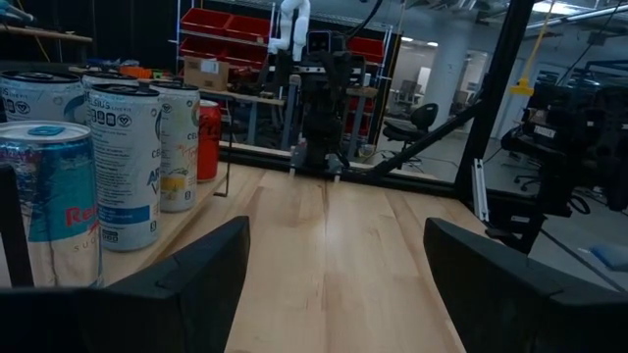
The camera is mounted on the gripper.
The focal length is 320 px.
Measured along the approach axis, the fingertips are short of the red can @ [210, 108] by 15 inches.
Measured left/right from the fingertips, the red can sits 7 inches left.
